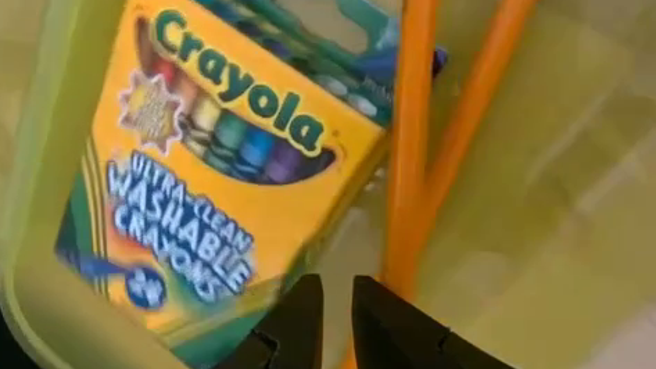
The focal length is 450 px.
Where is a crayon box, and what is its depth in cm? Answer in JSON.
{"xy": [236, 144], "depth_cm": 11.1}
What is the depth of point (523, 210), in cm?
11.7
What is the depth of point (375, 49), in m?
0.114
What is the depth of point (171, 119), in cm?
11.6
